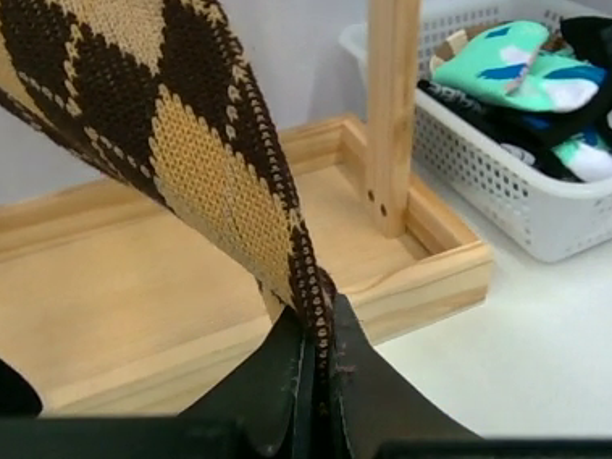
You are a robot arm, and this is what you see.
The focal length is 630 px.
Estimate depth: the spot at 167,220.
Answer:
0.581 m.
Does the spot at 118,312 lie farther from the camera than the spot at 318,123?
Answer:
Nope.
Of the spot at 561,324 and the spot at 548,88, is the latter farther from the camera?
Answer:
Yep.
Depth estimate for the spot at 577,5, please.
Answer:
0.671 m.
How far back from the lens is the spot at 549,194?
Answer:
0.436 m.
